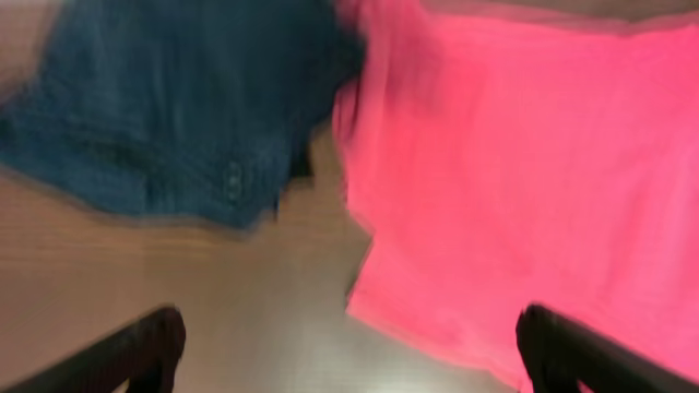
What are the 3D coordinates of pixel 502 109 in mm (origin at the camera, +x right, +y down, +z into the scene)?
(172, -100, 404)

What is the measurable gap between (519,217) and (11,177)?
590 millimetres

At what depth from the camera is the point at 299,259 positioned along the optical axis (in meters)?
0.39

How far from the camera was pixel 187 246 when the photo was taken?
0.40 meters

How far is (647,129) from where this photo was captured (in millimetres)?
395

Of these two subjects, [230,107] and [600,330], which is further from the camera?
[600,330]

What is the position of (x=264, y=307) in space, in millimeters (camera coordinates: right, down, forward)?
(-95, 120, 386)

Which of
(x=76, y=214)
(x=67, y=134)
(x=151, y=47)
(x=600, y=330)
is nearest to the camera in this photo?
(x=67, y=134)

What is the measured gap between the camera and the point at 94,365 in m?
0.06

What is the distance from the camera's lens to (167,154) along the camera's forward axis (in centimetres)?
29.1

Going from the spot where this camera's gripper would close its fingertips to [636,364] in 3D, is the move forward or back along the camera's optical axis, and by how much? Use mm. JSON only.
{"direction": "back", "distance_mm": 34}

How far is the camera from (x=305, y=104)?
30.8 cm

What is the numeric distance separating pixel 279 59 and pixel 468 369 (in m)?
0.36

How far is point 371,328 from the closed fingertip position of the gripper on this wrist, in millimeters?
304

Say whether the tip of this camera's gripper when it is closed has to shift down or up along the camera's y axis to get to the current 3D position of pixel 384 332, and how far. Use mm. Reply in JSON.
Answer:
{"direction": "down", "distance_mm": 111}

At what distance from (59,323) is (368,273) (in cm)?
34.9

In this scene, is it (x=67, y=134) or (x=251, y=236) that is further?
(x=251, y=236)

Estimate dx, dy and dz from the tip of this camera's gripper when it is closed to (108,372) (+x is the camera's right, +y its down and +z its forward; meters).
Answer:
(-0.045, 0.000, -0.029)

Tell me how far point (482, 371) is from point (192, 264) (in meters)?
0.33

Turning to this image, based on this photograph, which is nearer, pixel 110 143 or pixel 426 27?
pixel 110 143

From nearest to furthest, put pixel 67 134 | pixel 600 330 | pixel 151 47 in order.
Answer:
pixel 67 134, pixel 151 47, pixel 600 330

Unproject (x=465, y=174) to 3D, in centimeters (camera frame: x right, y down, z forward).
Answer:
(12.7, -2.5, 39.6)

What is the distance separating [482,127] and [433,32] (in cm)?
12.8

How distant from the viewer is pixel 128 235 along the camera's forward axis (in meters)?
0.40

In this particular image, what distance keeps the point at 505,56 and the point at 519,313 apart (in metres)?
0.29

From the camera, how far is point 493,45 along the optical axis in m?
0.41

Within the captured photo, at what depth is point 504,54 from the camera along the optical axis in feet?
1.35
